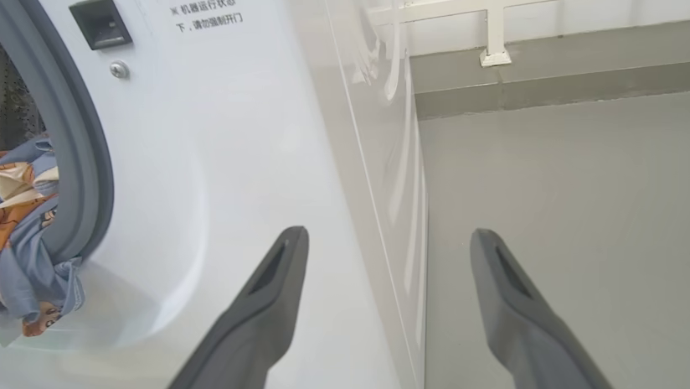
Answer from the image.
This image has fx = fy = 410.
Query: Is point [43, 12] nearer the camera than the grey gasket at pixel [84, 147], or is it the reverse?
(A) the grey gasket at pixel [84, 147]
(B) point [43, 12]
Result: (B)
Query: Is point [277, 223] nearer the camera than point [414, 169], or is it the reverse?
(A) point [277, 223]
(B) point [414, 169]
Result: (A)
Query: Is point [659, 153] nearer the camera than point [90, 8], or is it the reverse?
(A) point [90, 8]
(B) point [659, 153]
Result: (A)
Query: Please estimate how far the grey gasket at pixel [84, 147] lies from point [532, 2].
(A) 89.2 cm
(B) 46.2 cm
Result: (A)
